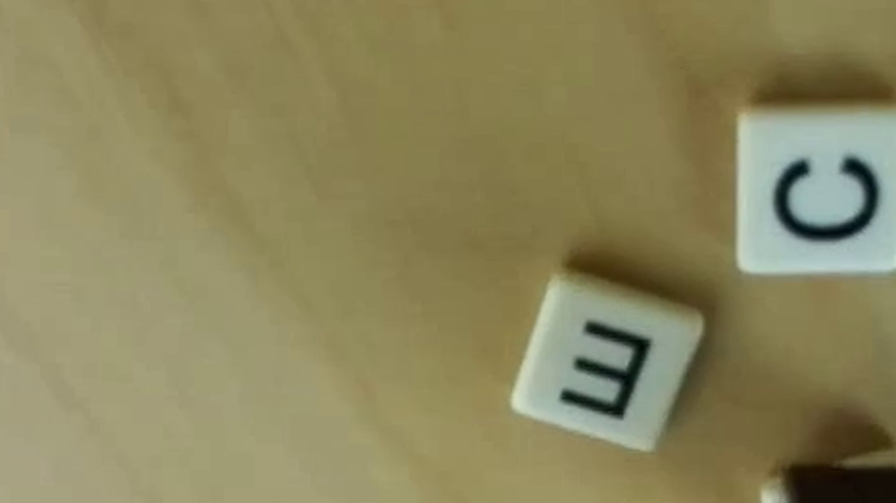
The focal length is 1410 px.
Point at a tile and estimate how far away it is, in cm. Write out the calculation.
Position in the image: (614, 336)
Opposite edges: (532, 336), (679, 385)
Size in the image = √((679 − 532)² + (385 − 336)²) = 155 px
Actual size ≈ 1.8 cm
Distance = focal length × actual size ÷ size in the image = 1410 × 1.8 ÷ 155 = 16.4 cm
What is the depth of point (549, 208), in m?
0.159
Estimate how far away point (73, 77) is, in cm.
15.4
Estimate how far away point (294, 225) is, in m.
0.161
